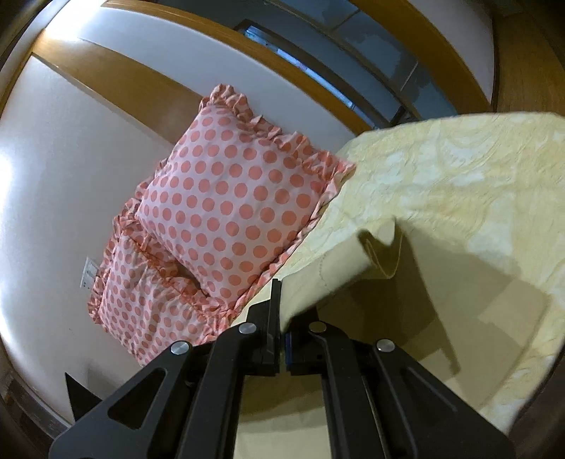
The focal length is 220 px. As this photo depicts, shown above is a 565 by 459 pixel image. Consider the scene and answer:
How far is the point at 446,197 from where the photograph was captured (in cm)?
15.4

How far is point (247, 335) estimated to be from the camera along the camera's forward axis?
2.95 inches

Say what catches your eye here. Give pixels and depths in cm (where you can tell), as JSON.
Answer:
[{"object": "bedspread", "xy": [459, 184], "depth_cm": 14.8}, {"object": "wall switch plate", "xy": [88, 273]}, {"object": "pants", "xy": [353, 268]}]

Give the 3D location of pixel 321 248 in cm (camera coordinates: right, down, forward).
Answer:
(5.8, 2.6, 31.6)

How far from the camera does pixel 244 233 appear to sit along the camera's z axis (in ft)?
1.36

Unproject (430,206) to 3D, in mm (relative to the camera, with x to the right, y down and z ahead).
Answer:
(140, -23, 169)

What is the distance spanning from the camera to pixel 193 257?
447 mm

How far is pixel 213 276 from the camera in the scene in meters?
0.46

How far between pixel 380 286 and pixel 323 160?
35.2cm

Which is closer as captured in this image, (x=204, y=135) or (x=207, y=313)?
(x=204, y=135)

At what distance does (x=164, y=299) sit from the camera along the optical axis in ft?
1.67

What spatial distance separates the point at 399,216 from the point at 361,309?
102 mm

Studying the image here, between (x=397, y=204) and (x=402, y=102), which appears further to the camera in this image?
(x=402, y=102)

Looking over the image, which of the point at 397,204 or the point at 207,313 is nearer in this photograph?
the point at 397,204

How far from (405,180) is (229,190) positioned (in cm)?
31.6

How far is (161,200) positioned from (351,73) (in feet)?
3.83

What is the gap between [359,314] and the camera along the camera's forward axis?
0.18 m

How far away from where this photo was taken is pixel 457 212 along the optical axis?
13.6 cm
